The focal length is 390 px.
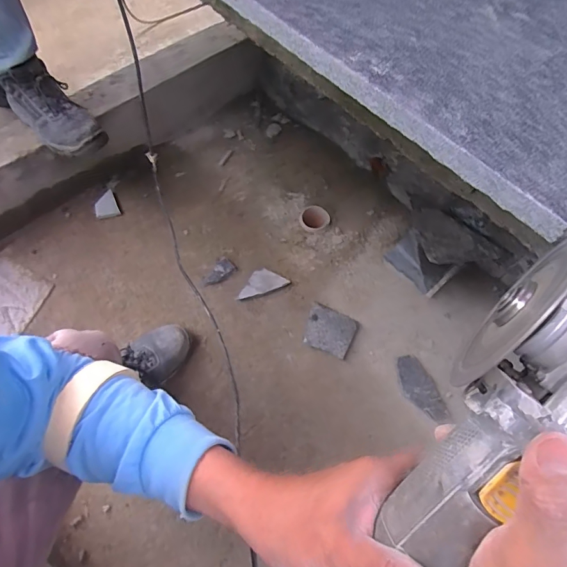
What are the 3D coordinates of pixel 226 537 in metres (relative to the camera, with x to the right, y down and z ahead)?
(-0.113, 0.500, 0.776)

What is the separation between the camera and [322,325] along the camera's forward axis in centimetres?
95.2

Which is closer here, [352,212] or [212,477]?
[212,477]

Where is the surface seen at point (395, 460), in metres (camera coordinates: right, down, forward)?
(0.071, 0.112, 0.249)

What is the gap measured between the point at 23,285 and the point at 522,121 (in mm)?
1120

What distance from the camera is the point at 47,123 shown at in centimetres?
88.9

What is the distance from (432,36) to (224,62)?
948 millimetres

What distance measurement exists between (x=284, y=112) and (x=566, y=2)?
0.987 meters

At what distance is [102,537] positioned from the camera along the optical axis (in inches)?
30.56

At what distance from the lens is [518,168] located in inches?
8.95

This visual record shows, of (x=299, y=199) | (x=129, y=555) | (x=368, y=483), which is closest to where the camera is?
(x=368, y=483)

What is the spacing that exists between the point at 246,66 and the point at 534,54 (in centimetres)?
99.0

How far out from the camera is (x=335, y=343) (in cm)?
93.4

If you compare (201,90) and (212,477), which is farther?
(201,90)

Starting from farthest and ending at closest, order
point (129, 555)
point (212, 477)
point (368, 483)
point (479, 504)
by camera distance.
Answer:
point (129, 555), point (212, 477), point (368, 483), point (479, 504)

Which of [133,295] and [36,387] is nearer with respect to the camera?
[36,387]

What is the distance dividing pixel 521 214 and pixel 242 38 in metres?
1.112

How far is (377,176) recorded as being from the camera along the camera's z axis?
1.123 meters

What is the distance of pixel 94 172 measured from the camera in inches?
44.46

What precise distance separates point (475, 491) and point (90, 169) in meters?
1.197

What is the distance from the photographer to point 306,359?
3.050 feet

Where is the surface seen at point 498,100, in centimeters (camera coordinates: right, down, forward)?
(13.7, -11.7, 25.1)

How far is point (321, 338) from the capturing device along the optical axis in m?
0.937
